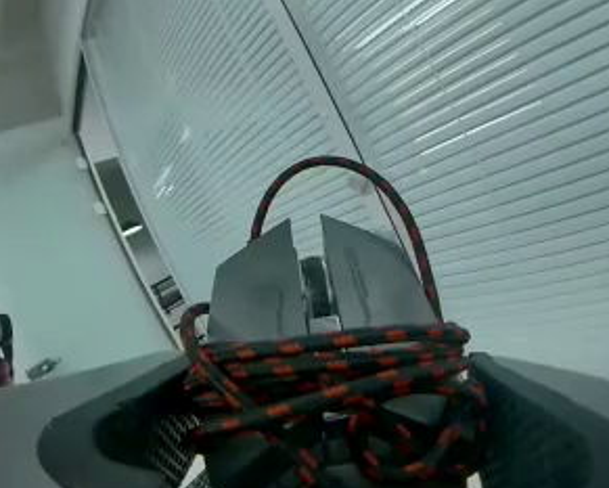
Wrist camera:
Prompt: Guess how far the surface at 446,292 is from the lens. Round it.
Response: 0.54 meters

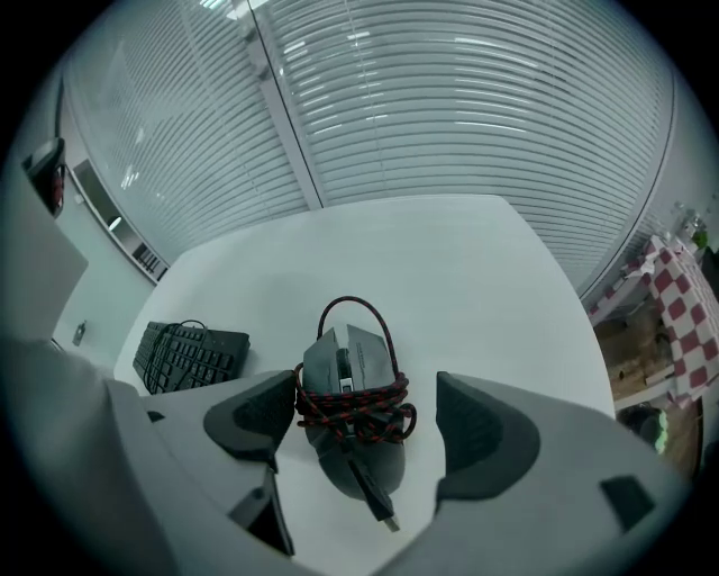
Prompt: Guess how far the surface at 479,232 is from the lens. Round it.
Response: 0.21 meters

